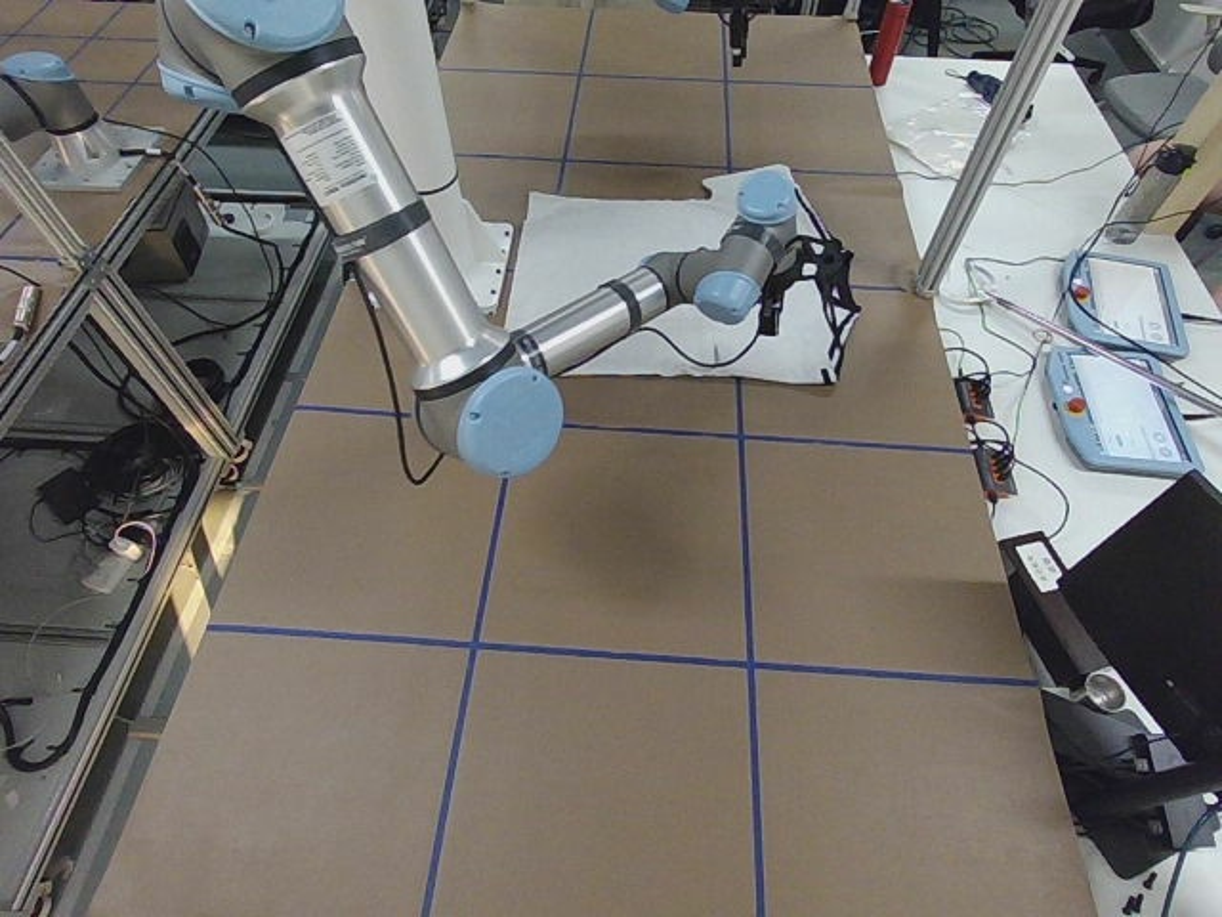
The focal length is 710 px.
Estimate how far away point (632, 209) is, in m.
1.60
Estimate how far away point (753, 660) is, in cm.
100.9
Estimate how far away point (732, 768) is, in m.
0.93
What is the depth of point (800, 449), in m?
1.22
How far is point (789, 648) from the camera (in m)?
1.02
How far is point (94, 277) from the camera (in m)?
1.54
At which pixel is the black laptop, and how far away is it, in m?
(1125, 640), 0.933 m
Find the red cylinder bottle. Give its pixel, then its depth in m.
(892, 31), 1.998 m
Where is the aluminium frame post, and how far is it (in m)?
(995, 142), 1.158 m
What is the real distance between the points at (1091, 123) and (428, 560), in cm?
217.3
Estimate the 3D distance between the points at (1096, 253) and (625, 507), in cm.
134.4
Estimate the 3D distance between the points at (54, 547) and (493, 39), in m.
1.88
